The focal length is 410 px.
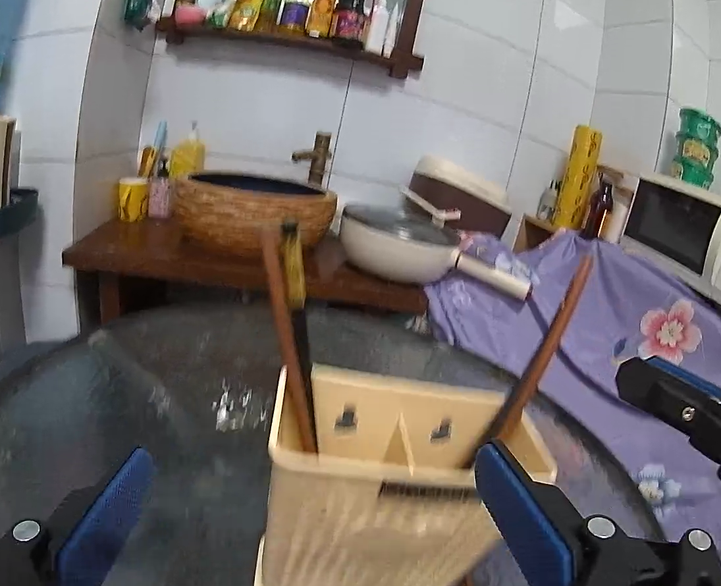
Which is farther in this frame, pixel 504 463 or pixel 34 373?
pixel 34 373

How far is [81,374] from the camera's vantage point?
0.368 meters

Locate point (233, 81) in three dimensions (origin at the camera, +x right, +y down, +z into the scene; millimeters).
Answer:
(-351, -628, 1028)

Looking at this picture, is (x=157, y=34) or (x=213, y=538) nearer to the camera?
(x=213, y=538)

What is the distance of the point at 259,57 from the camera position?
101.6cm

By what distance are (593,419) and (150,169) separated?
1.267 metres

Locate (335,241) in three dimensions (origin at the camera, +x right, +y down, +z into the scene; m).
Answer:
(-0.067, -0.142, 1.106)

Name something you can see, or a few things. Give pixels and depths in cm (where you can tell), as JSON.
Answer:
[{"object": "round dark glass table", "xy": [53, 413]}, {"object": "cream two-compartment utensil holder", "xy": [369, 499], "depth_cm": 16.1}]

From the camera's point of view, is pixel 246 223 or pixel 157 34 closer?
pixel 246 223

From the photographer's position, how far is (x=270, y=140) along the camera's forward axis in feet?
3.667

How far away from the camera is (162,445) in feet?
1.046

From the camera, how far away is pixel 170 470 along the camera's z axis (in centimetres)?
29.6

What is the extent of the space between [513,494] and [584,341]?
34.55 inches

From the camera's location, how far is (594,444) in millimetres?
483

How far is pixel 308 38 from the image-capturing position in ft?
3.096

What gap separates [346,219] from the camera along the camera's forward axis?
0.895 m

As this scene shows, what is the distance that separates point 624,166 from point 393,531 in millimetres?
1378

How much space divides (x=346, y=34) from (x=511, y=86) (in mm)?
596
